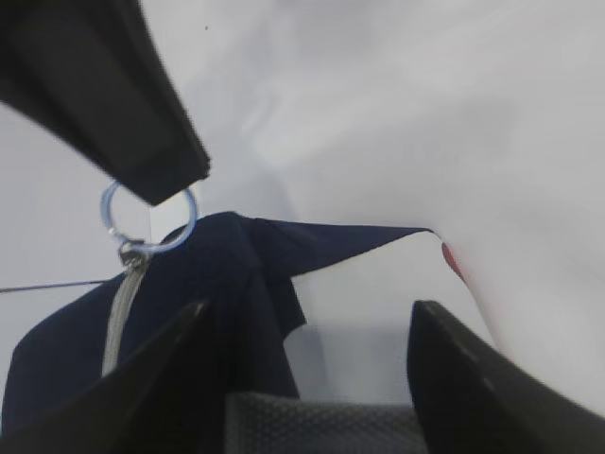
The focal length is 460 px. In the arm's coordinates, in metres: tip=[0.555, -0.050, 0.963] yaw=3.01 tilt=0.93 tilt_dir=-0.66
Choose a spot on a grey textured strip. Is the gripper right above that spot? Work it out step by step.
Grey textured strip: pixel (321, 427)
Going straight down, the gripper lands at: (581, 287)
Error right in the image ≈ 0.009 m, ignoring height (the point only appears left of the landing spot because of the viewpoint)
Error up in the image ≈ -0.019 m
Image right, in the arm's axes = (cos(yaw), sin(yaw)) = (cos(3.01), sin(3.01)) = (-0.991, 0.131)
Image up, in the arm's axes = (-sin(yaw), cos(yaw)) = (-0.131, -0.991)
Move = error right * image right + error up * image up = 0.009 * (-0.991, 0.131) + (-0.019) * (-0.131, -0.991) = (-0.006, 0.020) m
Goal = tip + move = (0.555, -0.050) + (-0.006, 0.020) = (0.549, -0.030) m
Distance to move = sqrt((-0.006)^2 + 0.020^2) = 0.021 m
Lined up (within 0.02 m)? 0.021 >= 0.02, so no
